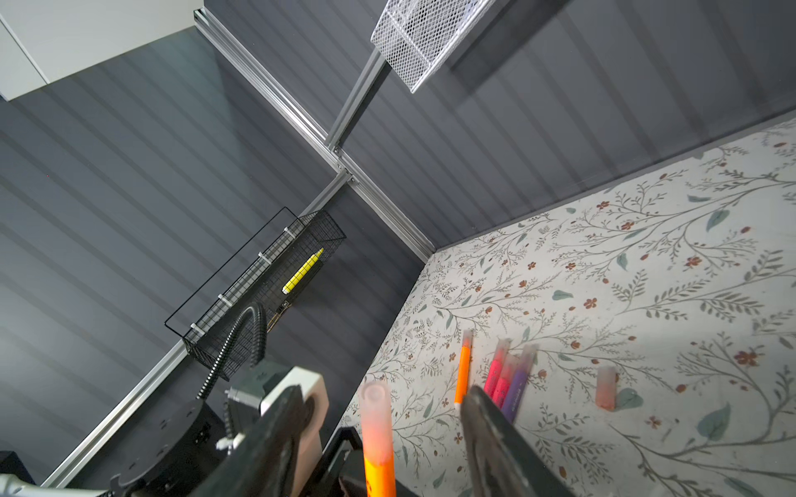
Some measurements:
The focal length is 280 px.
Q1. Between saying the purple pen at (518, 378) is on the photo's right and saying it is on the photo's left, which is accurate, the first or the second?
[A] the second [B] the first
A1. [B]

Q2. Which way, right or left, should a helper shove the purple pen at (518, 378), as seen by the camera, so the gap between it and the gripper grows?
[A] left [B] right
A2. [B]

